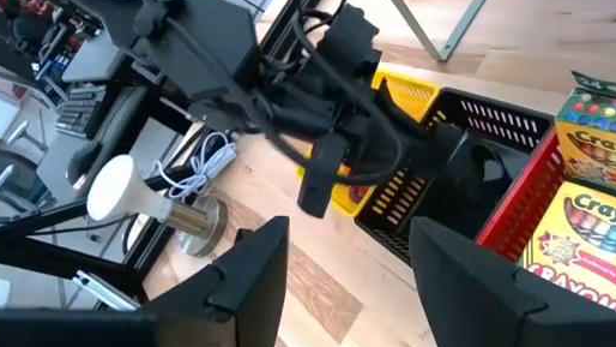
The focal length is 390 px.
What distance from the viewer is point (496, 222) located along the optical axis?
0.282 m

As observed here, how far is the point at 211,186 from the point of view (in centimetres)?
67.7

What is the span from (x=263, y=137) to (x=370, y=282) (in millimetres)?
324

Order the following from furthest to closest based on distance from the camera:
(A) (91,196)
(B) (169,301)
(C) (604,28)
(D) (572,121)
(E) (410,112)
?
1. (A) (91,196)
2. (E) (410,112)
3. (C) (604,28)
4. (D) (572,121)
5. (B) (169,301)

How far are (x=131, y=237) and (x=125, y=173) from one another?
0.312 meters

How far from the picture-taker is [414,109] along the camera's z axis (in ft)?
1.431

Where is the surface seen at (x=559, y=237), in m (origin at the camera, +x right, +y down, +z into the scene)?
(0.163, 0.041, 0.250)

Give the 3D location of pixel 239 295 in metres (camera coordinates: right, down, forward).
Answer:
(-0.011, 0.020, 0.064)

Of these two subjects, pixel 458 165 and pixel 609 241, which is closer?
pixel 609 241

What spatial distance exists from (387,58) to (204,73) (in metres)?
0.340

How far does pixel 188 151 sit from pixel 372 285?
50.5 cm

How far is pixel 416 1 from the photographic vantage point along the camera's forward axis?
529 mm

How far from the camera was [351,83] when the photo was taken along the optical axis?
0.927ft

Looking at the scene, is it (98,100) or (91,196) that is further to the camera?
(98,100)

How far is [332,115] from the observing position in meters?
0.288

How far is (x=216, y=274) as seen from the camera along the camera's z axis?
2.77 inches

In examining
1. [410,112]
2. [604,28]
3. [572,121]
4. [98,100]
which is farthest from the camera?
[98,100]

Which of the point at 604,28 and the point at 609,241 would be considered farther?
the point at 604,28

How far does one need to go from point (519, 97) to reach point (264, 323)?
0.379 meters

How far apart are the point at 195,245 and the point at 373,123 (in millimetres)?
414

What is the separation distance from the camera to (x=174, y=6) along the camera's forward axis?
0.243 m

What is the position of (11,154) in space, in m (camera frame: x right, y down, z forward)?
(-2.159, -0.141, 2.851)

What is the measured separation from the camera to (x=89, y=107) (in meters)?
1.112
